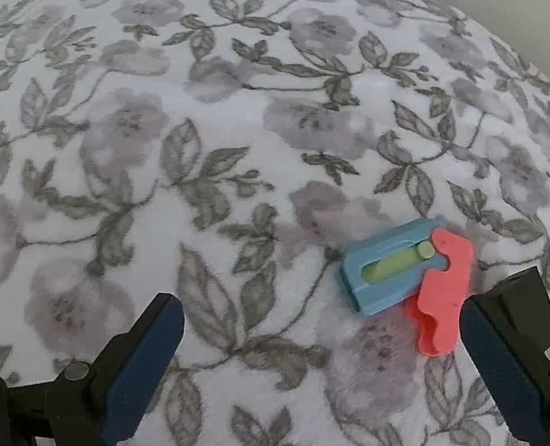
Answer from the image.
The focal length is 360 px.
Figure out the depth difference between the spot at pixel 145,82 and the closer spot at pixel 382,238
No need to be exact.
From the camera, the spot at pixel 145,82 is more distant than the spot at pixel 382,238 by 47 millimeters.
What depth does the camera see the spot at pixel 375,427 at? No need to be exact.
Relative to the camera, the spot at pixel 375,427 sits at a depth of 156 millimeters.
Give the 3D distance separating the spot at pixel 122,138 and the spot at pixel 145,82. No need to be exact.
The spot at pixel 122,138 and the spot at pixel 145,82 are 50 millimeters apart.
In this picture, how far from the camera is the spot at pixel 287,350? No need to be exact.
The camera depth at the spot at pixel 287,350 is 170 millimeters.
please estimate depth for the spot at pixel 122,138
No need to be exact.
Seen from the camera, the spot at pixel 122,138 lies at a depth of 211 millimeters.
